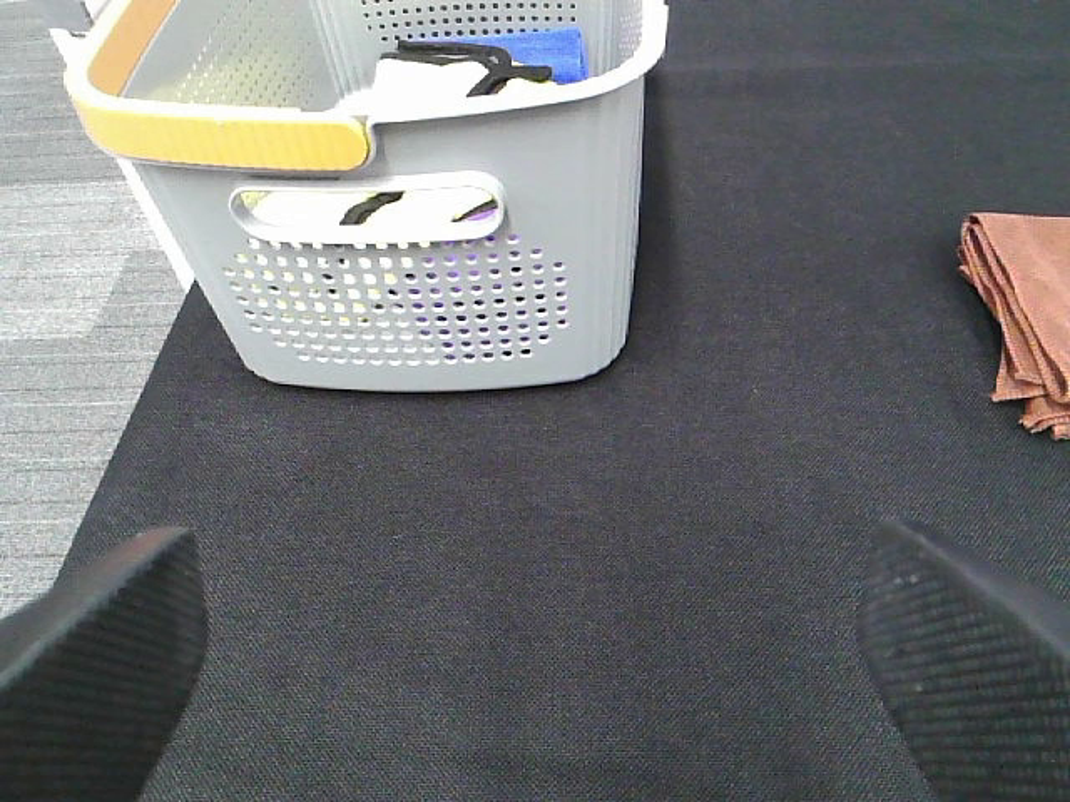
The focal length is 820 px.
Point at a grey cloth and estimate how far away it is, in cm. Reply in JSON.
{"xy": [577, 592], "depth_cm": 38.1}
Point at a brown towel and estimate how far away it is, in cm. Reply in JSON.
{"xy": [1015, 254], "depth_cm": 45.6}
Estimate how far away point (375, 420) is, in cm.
45.6
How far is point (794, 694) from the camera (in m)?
0.34
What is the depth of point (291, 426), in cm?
45.8
